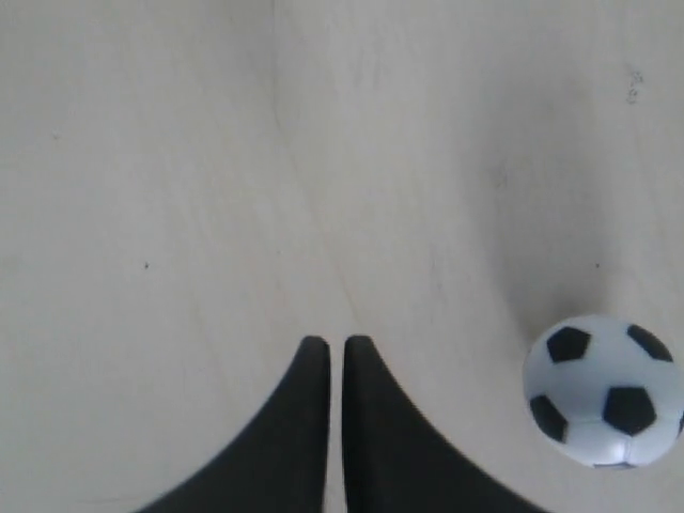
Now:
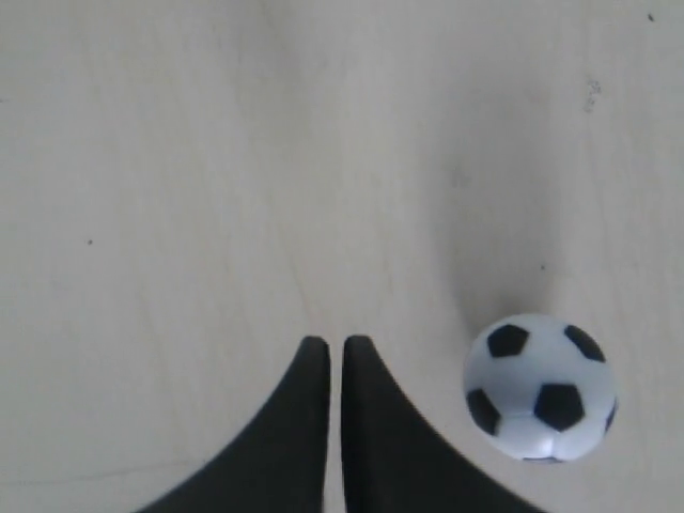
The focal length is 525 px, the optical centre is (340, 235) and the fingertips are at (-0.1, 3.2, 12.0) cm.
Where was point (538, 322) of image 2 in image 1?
[598, 323]
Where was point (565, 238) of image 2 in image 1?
[620, 235]
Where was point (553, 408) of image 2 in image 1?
[622, 412]
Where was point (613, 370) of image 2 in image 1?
[682, 369]
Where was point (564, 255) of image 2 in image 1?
[620, 253]
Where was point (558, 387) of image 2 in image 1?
[626, 390]
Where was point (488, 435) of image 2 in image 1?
[556, 442]
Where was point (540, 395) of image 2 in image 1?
[607, 400]
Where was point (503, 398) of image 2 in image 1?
[569, 403]
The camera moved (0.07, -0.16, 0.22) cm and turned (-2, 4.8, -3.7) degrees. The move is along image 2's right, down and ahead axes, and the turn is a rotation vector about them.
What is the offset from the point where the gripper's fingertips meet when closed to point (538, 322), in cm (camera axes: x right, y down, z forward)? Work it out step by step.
Same point in image 1: (598, 323)
Lens distortion: small
Corrected for the turn = (598, 323) rotated by (2, -4.8, 3.7) degrees = (539, 316)
Disparity in y = 316 - 322 = -6 px, too small to triangulate
Estimated depth ≈ 12.3 cm
Right of the camera = (x - centre x) × depth / focal length = (538 - 340) × 12.3 / 525 = 4.6 cm
Down from the camera = (y - centre y) × depth / focal length = (322 - 235) × 12.3 / 525 = 2.0 cm
From the fingertips = (right, down, depth) - fingertips = (4.6, 2.0, 12.3) - (-0.1, 3.2, 12.0) = (4.7, -1.2, 0.3) cm
Would closing now pinch that exact spot? maybe
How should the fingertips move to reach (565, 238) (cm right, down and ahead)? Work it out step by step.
Same point in image 1: (620, 235)
Lens distortion: small
Corrected for the turn = (620, 235) rotated by (2, -4.8, 3.7) degrees = (566, 233)
Disparity in y = 233 - 238 = -5 px, too small to triangulate
Estimated depth ≈ 13.9 cm
Right of the camera = (x - centre x) × depth / focal length = (565 - 340) × 13.9 / 525 = 6.0 cm
Down from the camera = (y - centre y) × depth / focal length = (238 - 235) × 13.9 / 525 = 0.1 cm
From the fingertips = (right, down, depth) - fingertips = (6.0, 0.1, 13.9) - (-0.1, 3.2, 12.0) = (6.1, -3.1, 1.9) cm
Would closing now pinch that exact spot? no
